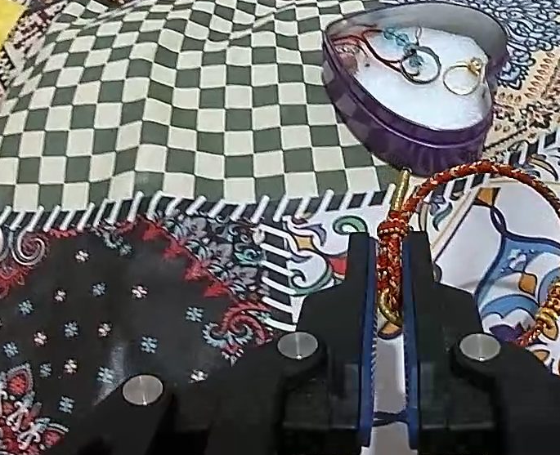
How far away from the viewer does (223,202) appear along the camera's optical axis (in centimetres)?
23.9

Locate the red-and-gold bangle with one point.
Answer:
(496, 240)

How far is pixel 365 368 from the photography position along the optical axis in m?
0.084

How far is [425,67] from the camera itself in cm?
24.5

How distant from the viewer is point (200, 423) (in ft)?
0.247

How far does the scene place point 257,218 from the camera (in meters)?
0.235

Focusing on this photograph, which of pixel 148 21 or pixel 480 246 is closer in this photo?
pixel 480 246

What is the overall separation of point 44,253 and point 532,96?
10.79 inches

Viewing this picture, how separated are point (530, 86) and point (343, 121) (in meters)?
0.111

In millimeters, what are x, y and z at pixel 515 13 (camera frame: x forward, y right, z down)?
(285, 155, -140)

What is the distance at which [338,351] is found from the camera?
88 millimetres

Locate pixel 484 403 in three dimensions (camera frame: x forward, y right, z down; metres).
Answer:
(0.073, 0.031, 0.030)

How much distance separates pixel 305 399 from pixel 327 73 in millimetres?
210

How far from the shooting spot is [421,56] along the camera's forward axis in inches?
9.79

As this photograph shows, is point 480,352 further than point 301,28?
No

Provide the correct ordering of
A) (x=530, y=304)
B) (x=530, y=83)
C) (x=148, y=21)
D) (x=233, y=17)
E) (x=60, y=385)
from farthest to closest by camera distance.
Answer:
(x=233, y=17) → (x=148, y=21) → (x=530, y=83) → (x=60, y=385) → (x=530, y=304)

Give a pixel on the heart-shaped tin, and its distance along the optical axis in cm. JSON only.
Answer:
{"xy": [414, 94], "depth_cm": 23.7}

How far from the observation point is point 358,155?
25.0cm

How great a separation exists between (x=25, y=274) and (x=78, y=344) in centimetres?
5.5
